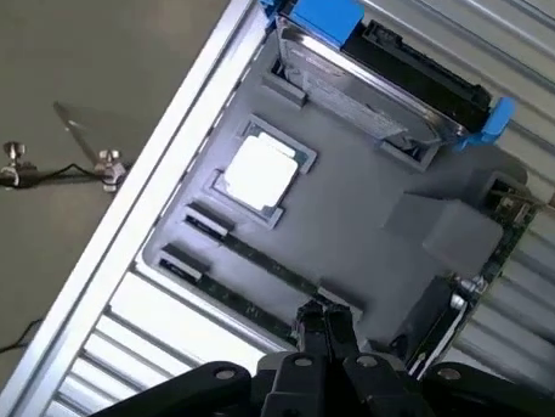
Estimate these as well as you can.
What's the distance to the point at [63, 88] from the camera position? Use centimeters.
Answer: Approximately 120.6 cm.
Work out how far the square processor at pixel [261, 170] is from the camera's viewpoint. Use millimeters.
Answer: Approximately 339 mm.
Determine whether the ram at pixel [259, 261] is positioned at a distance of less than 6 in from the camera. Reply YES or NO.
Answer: NO.
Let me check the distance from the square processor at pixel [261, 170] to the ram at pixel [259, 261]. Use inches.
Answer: Approximately 2.6 in.
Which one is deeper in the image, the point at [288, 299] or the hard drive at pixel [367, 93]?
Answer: The point at [288, 299].
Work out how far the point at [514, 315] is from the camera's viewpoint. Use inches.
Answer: Approximately 14.1 in.
